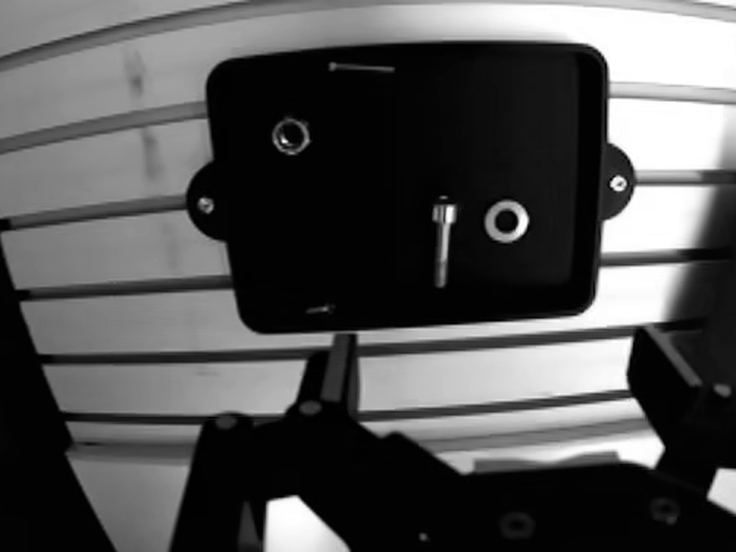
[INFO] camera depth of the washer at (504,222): 29.9cm
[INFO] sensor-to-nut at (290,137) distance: 27.3cm
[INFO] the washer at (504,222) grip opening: 2.3cm
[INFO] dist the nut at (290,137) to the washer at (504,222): 12.1cm
